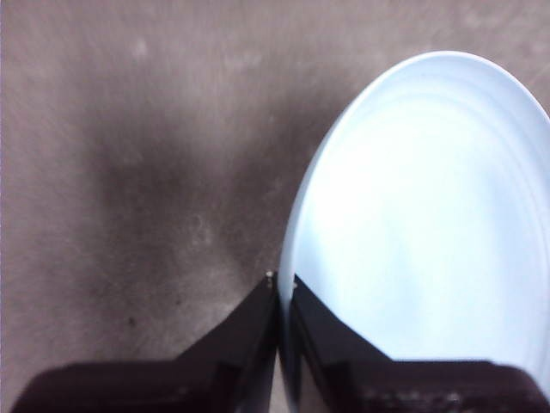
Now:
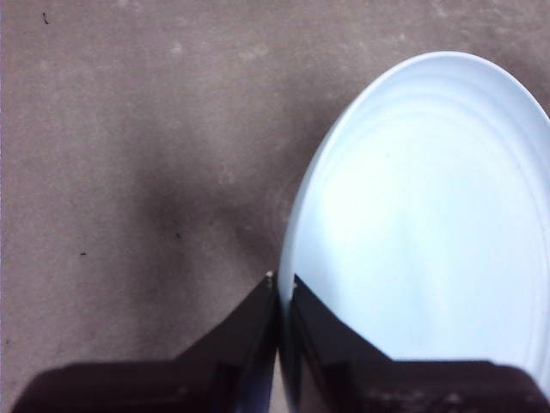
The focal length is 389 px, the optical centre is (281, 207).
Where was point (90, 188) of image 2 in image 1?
[8, 252]
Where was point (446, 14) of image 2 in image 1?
[474, 25]
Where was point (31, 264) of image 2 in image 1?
out of view
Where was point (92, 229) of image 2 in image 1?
[8, 313]
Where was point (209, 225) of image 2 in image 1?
[175, 305]
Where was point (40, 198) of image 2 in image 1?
out of view
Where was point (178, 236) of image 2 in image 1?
[131, 322]
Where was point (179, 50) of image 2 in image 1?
[144, 54]
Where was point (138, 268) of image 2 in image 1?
hidden
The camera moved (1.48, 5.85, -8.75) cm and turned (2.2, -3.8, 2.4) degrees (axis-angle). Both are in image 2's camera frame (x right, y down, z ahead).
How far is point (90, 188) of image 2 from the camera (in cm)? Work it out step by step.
Match in image 1: (8, 252)
Lens distortion: small
Corrected for the turn = (8, 252) rotated by (-2.2, 3.8, -2.4) degrees = (46, 275)
Parallax in y = 275 − 188 = 87 px
Pixels from centre = 275 − 207 = 68 px
Depth = (focal length × move down − pixels from centre × move ahead) / parallax = (389 × 5.85 − 68 × (-8.75)) / 87 = (2275.65 − (-595)) / 87 = 2870.65 / 87 = 33.0 cm
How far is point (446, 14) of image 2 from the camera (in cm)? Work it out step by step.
Match in image 1: (474, 25)
Lens distortion: small
Corrected for the turn = (474, 25) rotated by (-2.2, 3.8, -2.4) degrees = (496, 28)
Parallax in x = 496 − 446 = 50 px
Pixels from centre = 496 − 281 = 215 px
Depth = (focal length × move right − pixels from centre × move ahead) / parallax = (389 × 1.48 − 215 × (-8.75)) / 50 = (575.72 − (-1881.25)) / 50 = 2456.97 / 50 = 49.1 cm
